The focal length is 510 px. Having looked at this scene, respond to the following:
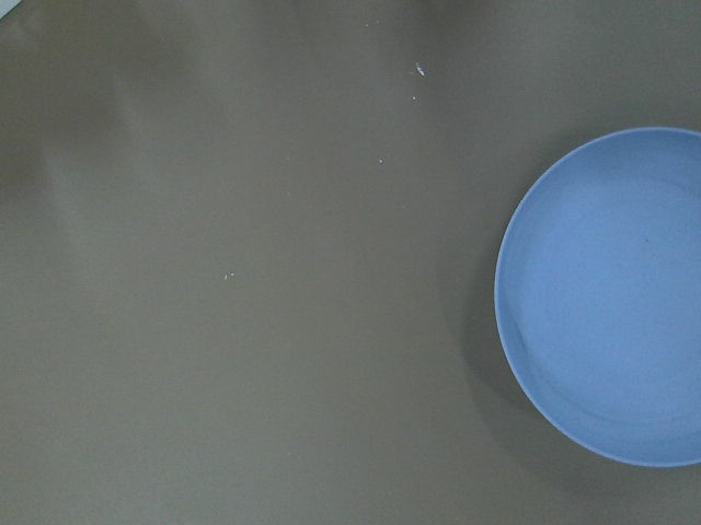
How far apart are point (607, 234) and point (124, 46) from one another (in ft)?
1.205

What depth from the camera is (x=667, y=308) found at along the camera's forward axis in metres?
0.360

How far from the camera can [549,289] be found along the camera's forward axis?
35.9 cm

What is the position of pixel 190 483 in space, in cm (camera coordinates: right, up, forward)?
(-11.1, -15.1, 35.1)

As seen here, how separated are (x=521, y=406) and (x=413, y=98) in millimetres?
230

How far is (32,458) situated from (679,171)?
49.6cm

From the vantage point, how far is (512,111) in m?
0.364

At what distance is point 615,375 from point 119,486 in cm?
35.2

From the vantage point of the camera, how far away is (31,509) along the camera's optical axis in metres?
0.348

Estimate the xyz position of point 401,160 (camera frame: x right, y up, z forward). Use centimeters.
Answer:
(3.6, 7.5, 36.1)

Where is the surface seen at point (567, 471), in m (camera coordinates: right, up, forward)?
(0.152, -0.145, 0.356)

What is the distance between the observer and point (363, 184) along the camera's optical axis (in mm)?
360

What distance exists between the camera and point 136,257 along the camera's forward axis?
1.166 feet

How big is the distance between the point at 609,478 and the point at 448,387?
0.427 feet

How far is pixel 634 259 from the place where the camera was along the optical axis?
36.1cm

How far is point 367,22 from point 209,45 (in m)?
0.113

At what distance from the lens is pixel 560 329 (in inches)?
14.09

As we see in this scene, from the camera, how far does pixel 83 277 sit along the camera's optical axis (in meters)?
0.354
